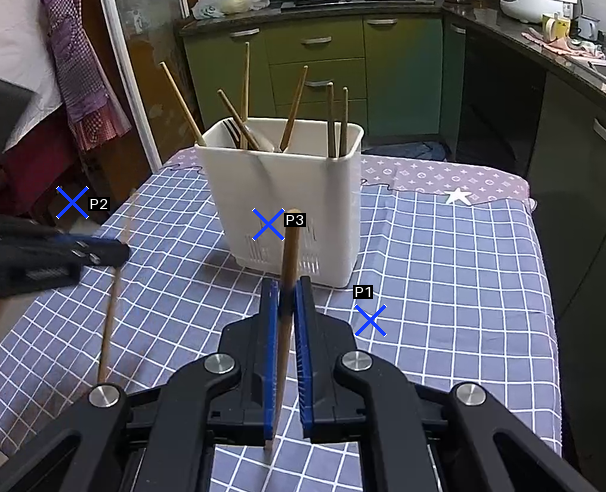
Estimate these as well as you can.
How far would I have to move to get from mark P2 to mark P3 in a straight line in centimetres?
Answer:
197.1
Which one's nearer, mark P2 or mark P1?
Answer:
mark P1
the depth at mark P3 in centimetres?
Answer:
34.5
